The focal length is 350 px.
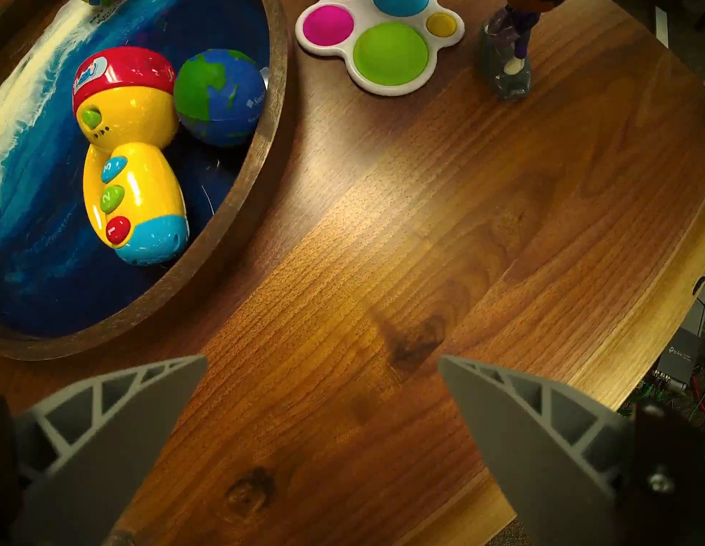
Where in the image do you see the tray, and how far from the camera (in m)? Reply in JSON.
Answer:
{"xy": [260, 187], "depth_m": 0.235}

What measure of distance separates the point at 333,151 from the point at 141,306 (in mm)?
181

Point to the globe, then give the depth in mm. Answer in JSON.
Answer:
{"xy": [220, 96], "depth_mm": 201}

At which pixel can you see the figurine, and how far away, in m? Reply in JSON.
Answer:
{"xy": [520, 21], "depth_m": 0.220}

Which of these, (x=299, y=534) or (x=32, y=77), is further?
(x=32, y=77)

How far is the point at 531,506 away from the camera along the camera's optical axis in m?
0.071

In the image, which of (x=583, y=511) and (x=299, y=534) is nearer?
(x=583, y=511)

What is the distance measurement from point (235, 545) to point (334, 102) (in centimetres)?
35.9

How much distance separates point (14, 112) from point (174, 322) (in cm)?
29.0

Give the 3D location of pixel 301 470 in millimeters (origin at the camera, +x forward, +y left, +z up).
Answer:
(246, 35, -144)

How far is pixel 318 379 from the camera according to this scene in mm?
253

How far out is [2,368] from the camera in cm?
25.9

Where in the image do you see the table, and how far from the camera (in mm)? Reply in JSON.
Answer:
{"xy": [410, 257], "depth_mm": 259}

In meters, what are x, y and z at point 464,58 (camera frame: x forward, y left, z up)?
(0.274, -0.094, 0.175)

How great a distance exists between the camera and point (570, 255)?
255 mm

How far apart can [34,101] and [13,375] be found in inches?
10.61

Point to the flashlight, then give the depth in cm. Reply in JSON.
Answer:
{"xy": [130, 157], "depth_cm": 20.7}

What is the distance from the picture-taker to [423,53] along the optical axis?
0.268m

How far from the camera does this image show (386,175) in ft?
0.873

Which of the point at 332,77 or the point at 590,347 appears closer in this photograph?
the point at 590,347

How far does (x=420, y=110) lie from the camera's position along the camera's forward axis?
27.1cm

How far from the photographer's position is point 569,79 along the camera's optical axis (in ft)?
0.884
